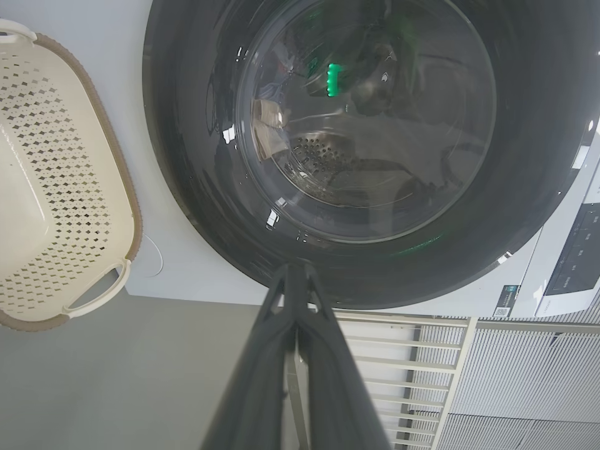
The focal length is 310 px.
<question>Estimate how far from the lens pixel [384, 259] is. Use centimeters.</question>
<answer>About 39.5 cm.</answer>
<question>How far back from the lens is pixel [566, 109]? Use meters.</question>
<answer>About 0.270 m.</answer>
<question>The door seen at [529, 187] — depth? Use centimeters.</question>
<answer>About 31.2 cm.</answer>
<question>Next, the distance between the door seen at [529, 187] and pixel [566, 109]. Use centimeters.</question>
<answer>About 8.1 cm.</answer>
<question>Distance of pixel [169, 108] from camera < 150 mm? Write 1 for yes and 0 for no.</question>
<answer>0</answer>
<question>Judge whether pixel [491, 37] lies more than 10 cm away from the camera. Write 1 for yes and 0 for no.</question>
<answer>1</answer>
